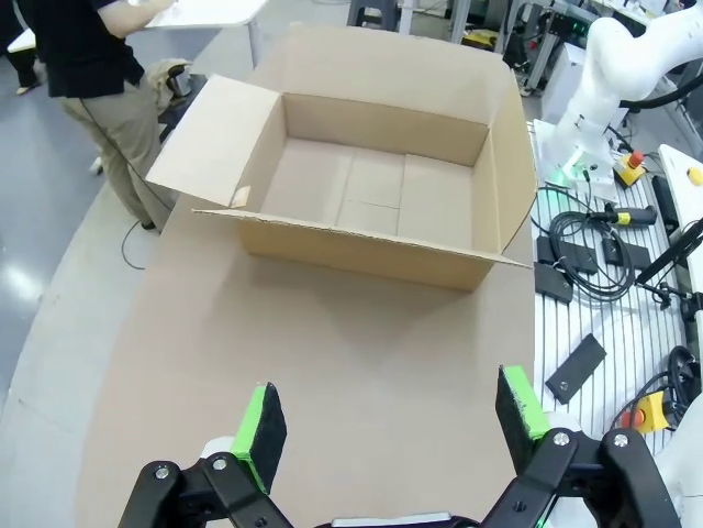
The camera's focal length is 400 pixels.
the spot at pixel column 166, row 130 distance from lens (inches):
63.9
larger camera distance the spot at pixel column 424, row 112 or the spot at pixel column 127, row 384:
spot at pixel column 424, row 112
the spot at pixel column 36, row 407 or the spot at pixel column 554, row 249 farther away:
spot at pixel column 36, row 407
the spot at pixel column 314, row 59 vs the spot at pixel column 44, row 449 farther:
spot at pixel column 44, row 449
